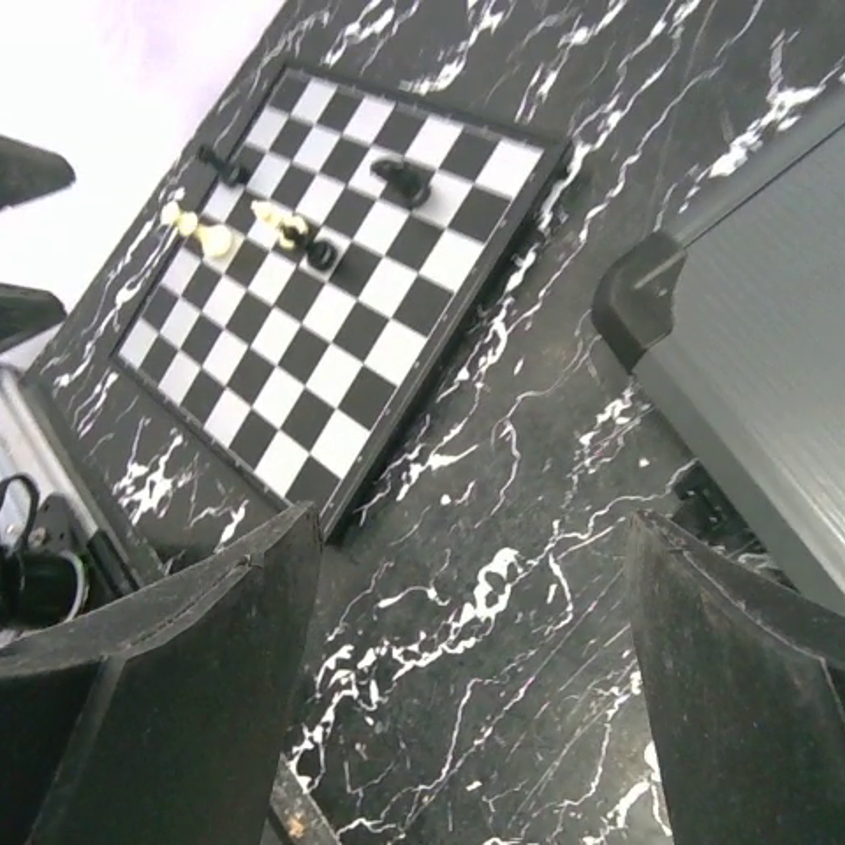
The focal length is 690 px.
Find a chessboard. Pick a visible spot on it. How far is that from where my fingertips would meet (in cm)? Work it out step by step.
Where the fingertips would meet: pixel (469, 521), depth ≈ 14.9 cm
Chessboard: pixel (293, 365), depth ≈ 49.7 cm
Ahead = object depth - fingertip depth = 49.7 - 14.9 = 34.8 cm
Right of the fingertips ≈ -13.0 cm
Down from the fingertips ≈ -6.6 cm
Distance = √(ahead² + right² + down²) = √(34.8² + (-13.0)² + (-6.6)²) = 37.7 cm
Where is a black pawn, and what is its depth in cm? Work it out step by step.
Position in the image: (398, 175)
Edges: (383, 158), (425, 201)
Apparent size = √((425 - 383)² + (201 - 158)²) = 60 px
Real size ≈ 4.0 cm
Depth = focal length · real size / apparent size = 690 · 4.0 / 60 = 46.0 cm
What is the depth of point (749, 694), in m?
0.081
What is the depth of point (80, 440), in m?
0.629
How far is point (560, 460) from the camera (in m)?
0.407
